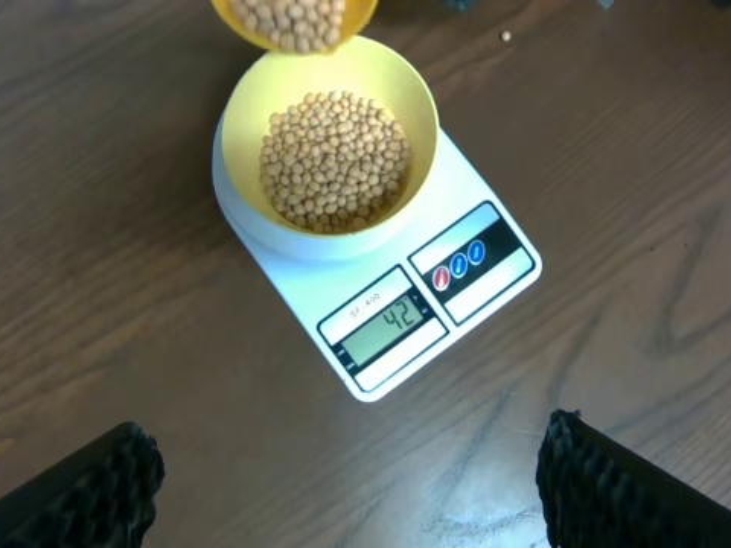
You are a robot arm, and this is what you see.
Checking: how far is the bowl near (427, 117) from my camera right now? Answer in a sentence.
Its depth is about 277 mm.
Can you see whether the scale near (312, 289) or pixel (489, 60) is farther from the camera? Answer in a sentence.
Pixel (489, 60) is farther.
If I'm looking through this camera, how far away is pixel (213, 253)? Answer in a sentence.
That's 343 mm.
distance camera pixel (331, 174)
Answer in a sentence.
I'd estimate 299 mm.
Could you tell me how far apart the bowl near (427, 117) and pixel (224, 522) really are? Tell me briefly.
~280 mm
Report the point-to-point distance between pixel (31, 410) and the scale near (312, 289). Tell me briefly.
Somewhere around 209 mm.
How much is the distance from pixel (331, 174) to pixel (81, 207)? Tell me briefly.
Around 191 mm.
